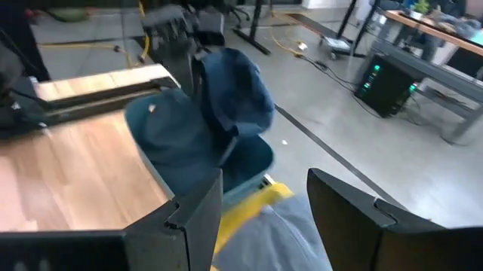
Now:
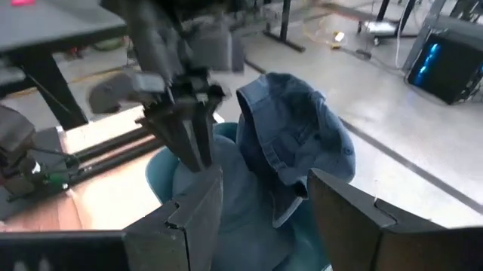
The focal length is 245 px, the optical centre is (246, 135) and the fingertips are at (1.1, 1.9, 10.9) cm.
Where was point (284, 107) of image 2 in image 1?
[231, 74]
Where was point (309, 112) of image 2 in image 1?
[247, 80]
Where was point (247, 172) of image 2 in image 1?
[203, 123]
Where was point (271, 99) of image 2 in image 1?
[222, 66]
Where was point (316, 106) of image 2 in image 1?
[252, 75]
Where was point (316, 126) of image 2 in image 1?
[250, 89]
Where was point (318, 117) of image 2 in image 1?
[252, 83]
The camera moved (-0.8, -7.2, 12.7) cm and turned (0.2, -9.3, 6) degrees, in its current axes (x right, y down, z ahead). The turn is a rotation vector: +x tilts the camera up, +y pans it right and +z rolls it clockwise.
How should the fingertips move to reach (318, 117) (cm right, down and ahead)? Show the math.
Match in image 1: (252, 83)
Lens distortion: small
Corrected for the turn = (252, 83) rotated by (-0.2, 9.3, -6) degrees = (287, 81)
Parallax in y = 81 - 117 = -36 px
Pixels from centre = 81 - 135 = -54 px
Depth = (focal length * move down - pixels from centre * move ahead) / parallax = (245 * (-7.2) - (-54) * 12.7) / (-36) = (-1764 - (-685.8)) / (-36) = -1078.2 / (-36) = 30.0 cm
Right of the camera = (x - centre x) * depth / focal length = (318 - 246) * 30.0 / 245 = 8.8 cm
Down from the camera = (y - centre y) * depth / focal length = (117 - 135) * 30.0 / 245 = -2.2 cm
From the fingertips = (right, down, depth) - fingertips = (8.8, -2.2, 30.0) - (1.1, 1.9, 10.9) = (7.7, -4.1, 19.1) cm
Would closing now pinch that exact spot? no
